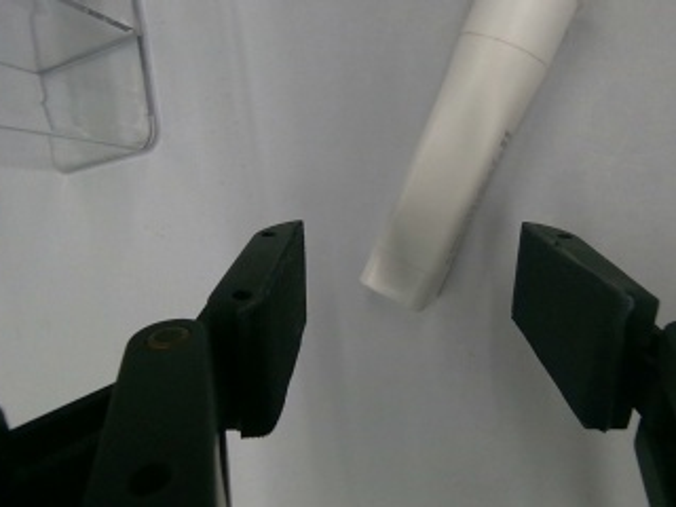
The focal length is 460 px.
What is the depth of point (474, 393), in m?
0.14
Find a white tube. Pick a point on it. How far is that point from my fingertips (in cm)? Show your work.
Where the fingertips would meet: pixel (421, 284), depth ≈ 11.4 cm
White tube: pixel (467, 148), depth ≈ 11.6 cm
Forward = object depth - fingertip depth = 11.6 - 11.4 = 0.2 cm
Right of the fingertips ≈ 1.2 cm
Down from the fingertips ≈ -3.4 cm
Total distance = sqrt(forward^2 + right^2 + down^2) = sqrt(0.2^2 + 1.2^2 + (-3.4)^2) = 3.6 cm
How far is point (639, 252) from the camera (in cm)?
12.4
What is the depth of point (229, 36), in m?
0.16
